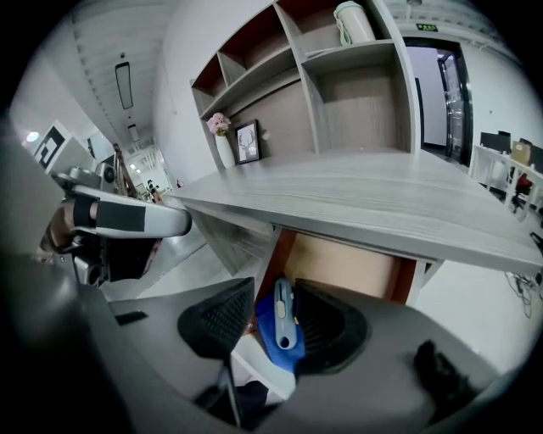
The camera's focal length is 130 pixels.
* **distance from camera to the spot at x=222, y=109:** 55.2 cm
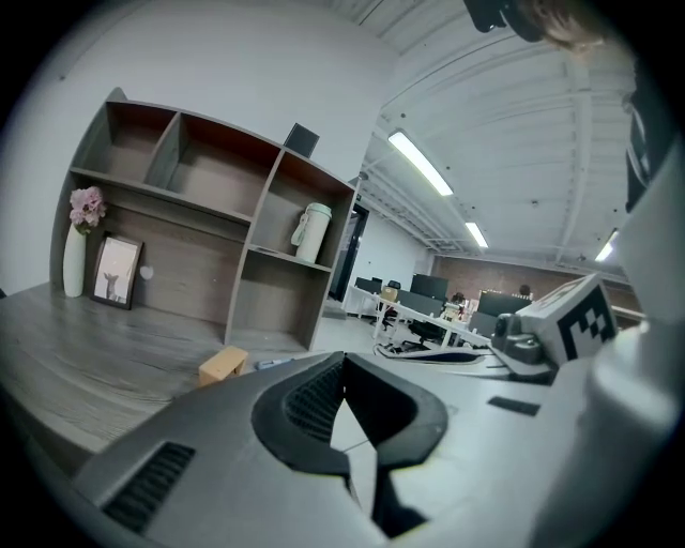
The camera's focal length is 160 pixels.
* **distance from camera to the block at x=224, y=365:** 22.7 cm
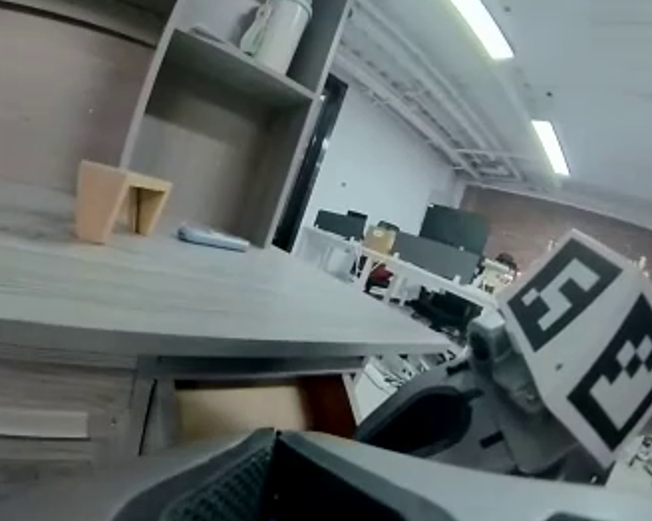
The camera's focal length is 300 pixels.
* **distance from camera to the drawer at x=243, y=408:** 25.0 cm
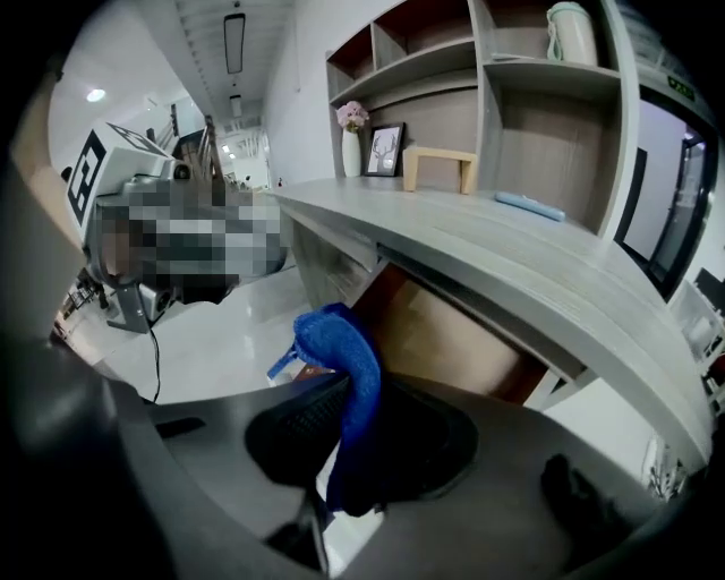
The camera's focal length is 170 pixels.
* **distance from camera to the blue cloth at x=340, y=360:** 10.2 cm
